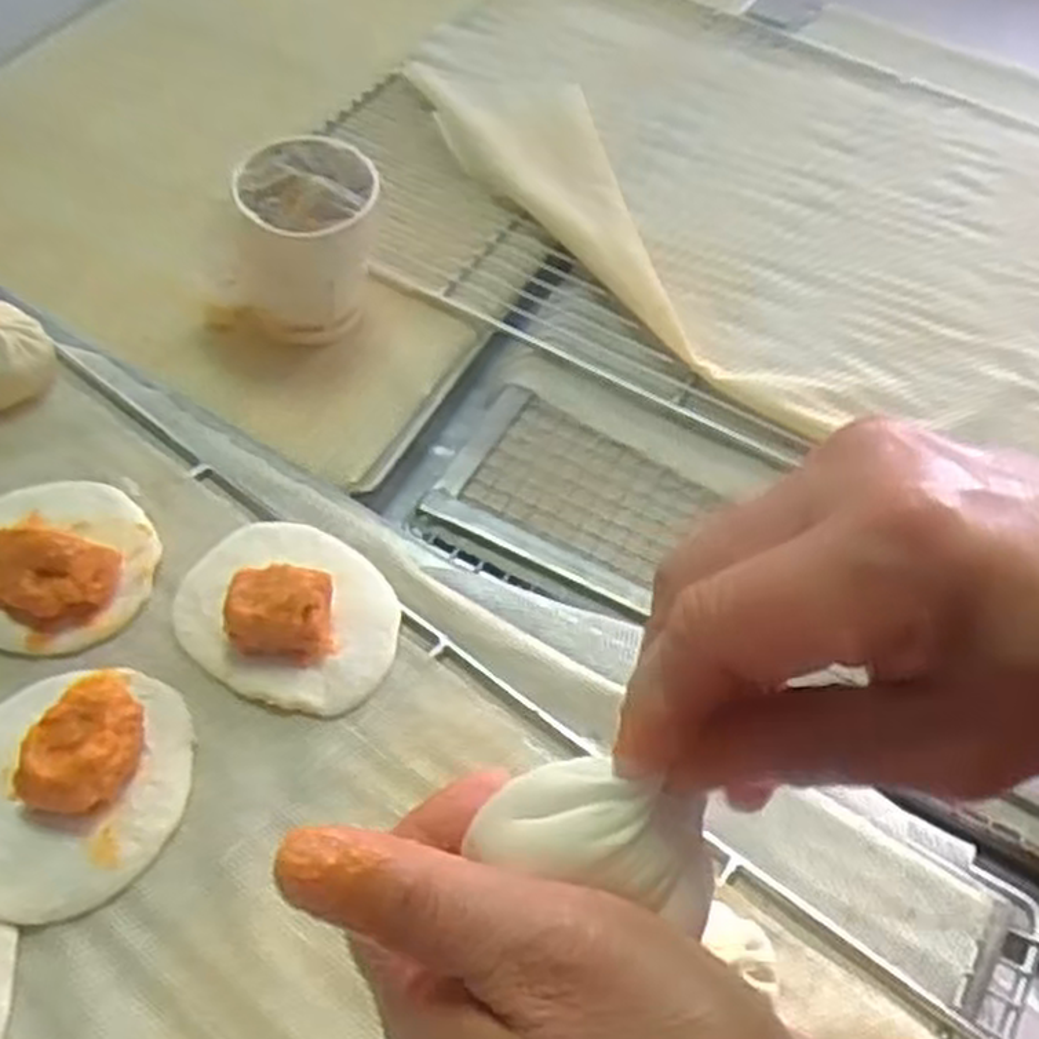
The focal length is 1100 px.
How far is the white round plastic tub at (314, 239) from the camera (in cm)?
57.4
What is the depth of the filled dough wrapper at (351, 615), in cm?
45.0
